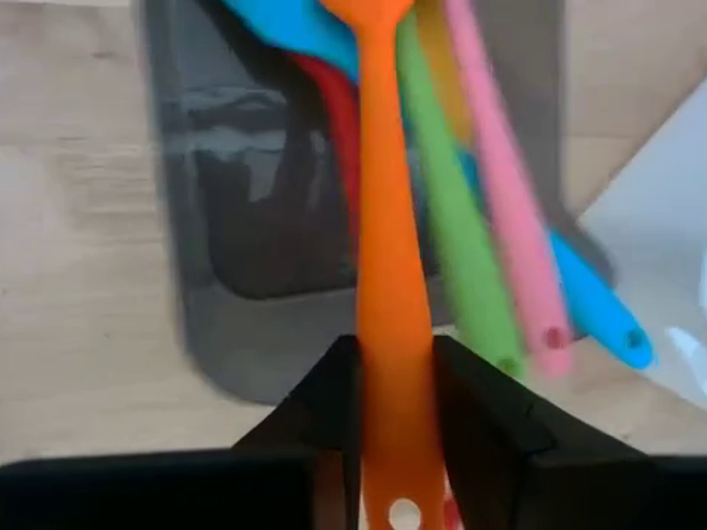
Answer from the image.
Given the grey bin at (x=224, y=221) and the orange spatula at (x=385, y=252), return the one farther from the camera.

grey bin

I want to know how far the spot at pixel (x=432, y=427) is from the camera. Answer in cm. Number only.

9.0

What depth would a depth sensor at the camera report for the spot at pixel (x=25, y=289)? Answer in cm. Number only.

17.5

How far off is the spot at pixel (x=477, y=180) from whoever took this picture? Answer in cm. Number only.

14.0

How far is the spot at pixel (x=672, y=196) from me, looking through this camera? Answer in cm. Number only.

20.3

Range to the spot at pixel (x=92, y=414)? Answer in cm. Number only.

18.8

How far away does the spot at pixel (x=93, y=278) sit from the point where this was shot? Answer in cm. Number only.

18.1

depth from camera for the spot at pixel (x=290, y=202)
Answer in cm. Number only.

19.9

